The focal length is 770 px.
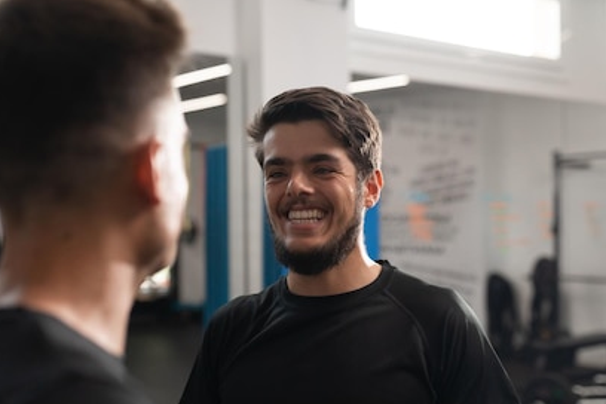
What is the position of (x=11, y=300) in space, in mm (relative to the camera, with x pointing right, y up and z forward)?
(-207, -70, 545)

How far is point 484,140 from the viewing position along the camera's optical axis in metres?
5.60

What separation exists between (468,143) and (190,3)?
10.4 feet

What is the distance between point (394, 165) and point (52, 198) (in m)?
4.60

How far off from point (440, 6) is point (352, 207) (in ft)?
7.63

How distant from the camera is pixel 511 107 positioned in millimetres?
5631

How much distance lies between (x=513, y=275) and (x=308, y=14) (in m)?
3.50

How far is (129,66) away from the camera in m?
0.56

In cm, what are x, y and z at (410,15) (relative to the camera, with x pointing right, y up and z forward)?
(44, 77, 318)

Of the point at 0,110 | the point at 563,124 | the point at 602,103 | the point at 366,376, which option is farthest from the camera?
the point at 563,124

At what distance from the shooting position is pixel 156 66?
58 cm

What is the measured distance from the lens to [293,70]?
2693 mm

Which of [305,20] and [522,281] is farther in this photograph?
[522,281]

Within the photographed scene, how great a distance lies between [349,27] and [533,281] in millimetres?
2965

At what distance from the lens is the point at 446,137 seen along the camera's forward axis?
524 centimetres

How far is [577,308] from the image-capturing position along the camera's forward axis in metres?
5.38

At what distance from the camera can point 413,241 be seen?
5111 mm

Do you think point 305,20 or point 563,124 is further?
point 563,124

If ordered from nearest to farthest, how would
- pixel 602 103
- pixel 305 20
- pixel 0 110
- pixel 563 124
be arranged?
pixel 0 110 → pixel 305 20 → pixel 602 103 → pixel 563 124

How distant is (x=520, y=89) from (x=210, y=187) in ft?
5.42

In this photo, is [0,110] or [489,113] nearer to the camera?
[0,110]

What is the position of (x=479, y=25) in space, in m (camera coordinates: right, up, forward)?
(0.79, 0.79, 3.48)

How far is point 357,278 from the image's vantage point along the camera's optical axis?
3.95 feet
